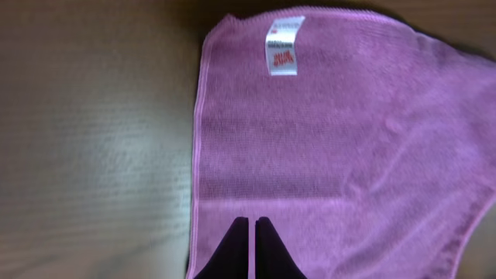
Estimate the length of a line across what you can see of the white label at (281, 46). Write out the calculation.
True size ≈ 3.4 cm
Edge pixels: (278, 75), (286, 18)
Size in pixels = √((286 − 278)² + (75 − 18)²) = 58 px
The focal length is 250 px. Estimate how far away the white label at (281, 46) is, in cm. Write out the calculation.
Depth = focal length × true size ÷ size in pixels = 250 × 3.4 ÷ 58 = 14.7 cm
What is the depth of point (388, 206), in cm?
24.1
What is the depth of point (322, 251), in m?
0.24
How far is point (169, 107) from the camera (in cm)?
16.2
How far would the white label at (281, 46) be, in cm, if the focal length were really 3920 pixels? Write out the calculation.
Depth = focal length × true size ÷ size in pixels = 3920 × 3.4 ÷ 58 = 229.8 cm
